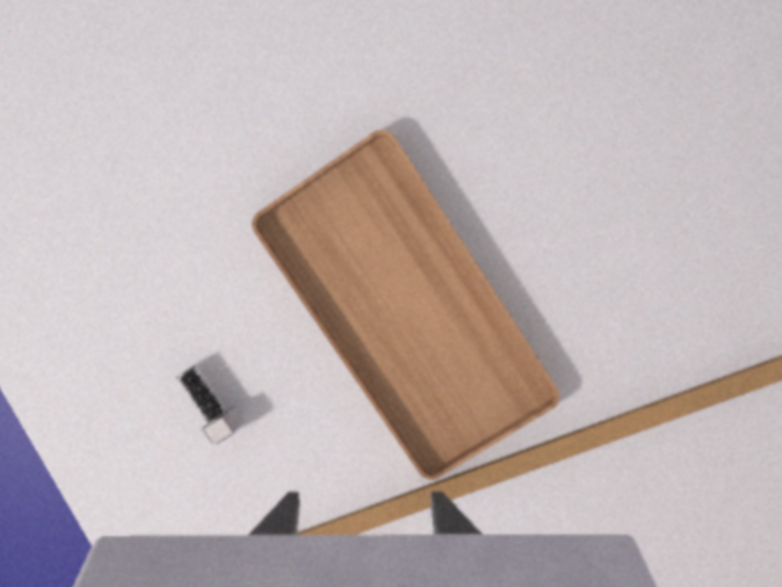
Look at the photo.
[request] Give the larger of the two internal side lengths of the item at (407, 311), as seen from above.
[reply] 16 cm.
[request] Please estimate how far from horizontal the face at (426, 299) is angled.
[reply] 0 degrees.
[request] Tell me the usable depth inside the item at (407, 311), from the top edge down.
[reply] 1 cm.
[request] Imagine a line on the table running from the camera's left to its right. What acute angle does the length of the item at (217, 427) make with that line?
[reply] 57 degrees.
